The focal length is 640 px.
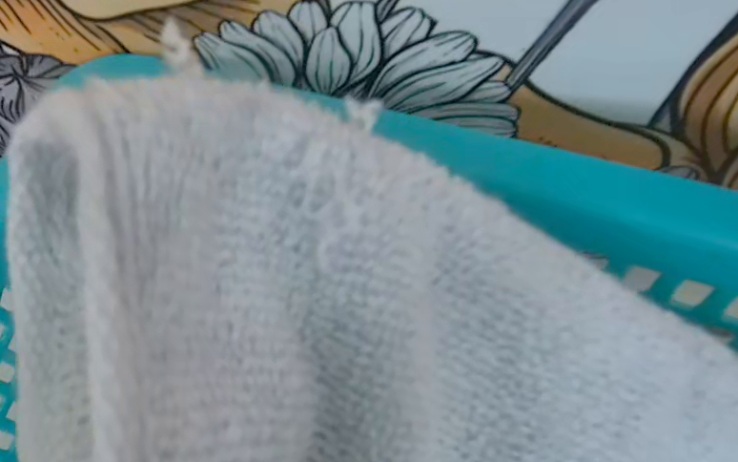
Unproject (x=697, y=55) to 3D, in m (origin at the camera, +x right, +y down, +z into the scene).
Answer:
(0.078, -0.040, 0.214)

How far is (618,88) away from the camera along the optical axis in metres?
0.225

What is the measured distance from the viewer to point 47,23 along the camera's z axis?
7.61 inches

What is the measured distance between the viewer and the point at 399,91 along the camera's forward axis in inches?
8.86

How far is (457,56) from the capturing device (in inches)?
8.34

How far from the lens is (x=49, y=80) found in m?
0.216

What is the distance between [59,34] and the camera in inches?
7.80

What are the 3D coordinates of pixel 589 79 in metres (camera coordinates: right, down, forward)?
(0.056, -0.038, 0.222)

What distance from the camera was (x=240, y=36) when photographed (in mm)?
202

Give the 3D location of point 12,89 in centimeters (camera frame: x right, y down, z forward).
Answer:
(-12.9, -5.2, 21.9)

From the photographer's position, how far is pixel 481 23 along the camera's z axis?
0.661 feet

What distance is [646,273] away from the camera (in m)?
0.187
